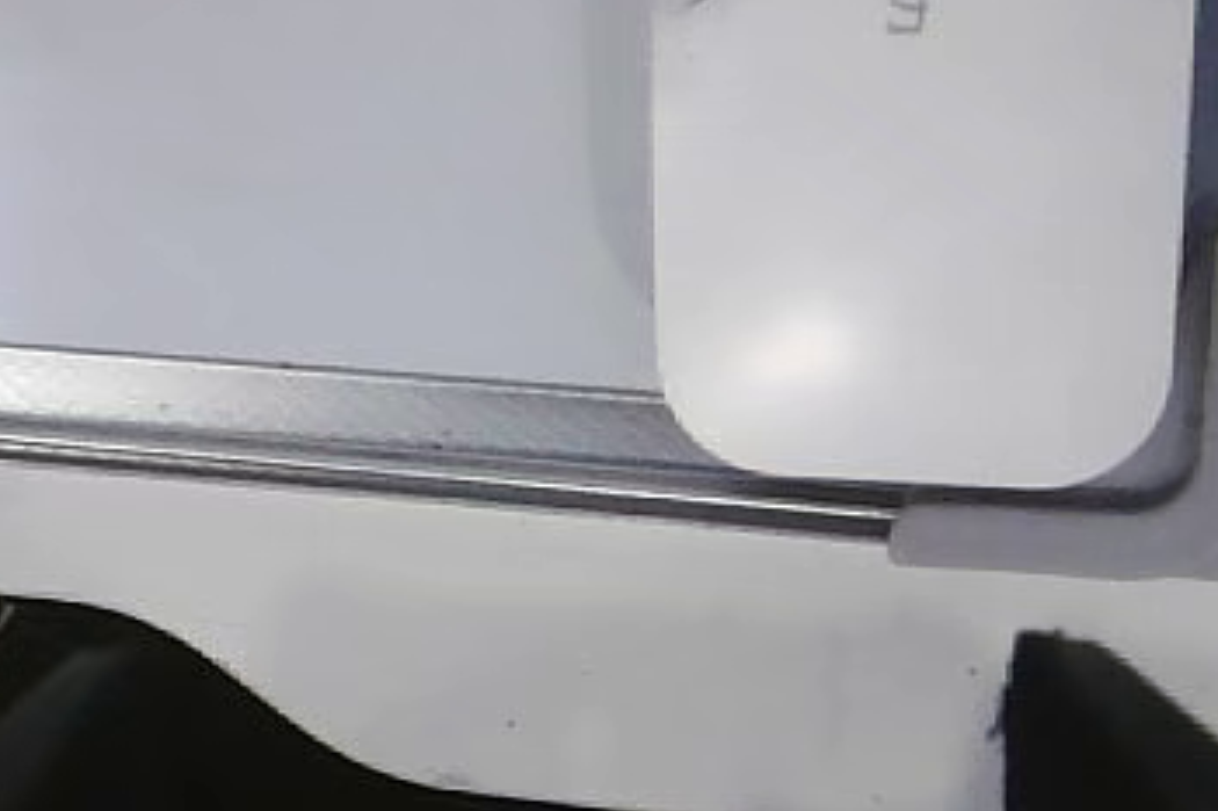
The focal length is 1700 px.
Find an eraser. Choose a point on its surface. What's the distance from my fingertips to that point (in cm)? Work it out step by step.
Where the fingertips would meet: pixel (572, 750), depth ≈ 12.1 cm
Eraser: pixel (927, 43), depth ≈ 19.4 cm
Ahead = object depth - fingertip depth = 19.4 - 12.1 = 7.3 cm
Right of the fingertips ≈ 4.0 cm
Down from the fingertips ≈ -6.5 cm
Total distance = sqrt(ahead^2 + right^2 + down^2) = sqrt(7.3^2 + 4.0^2 + (-6.5)^2) = 10.6 cm
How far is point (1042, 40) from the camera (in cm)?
19.2
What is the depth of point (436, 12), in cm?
24.4
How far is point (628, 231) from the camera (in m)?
0.24
